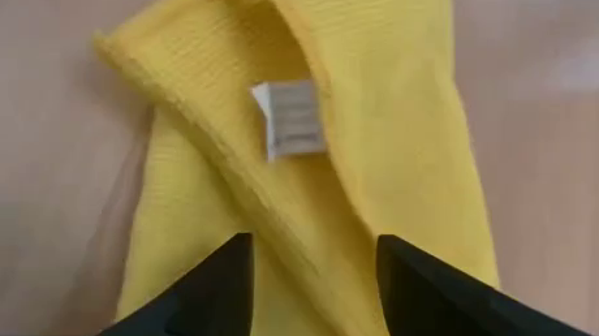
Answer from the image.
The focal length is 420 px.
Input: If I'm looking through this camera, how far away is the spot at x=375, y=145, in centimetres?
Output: 13.9
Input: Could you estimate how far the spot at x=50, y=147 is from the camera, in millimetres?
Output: 100
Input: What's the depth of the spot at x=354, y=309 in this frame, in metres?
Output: 0.131
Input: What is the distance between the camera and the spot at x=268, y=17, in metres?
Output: 0.128
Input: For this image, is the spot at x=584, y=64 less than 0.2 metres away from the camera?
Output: no
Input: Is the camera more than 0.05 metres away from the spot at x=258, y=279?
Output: yes
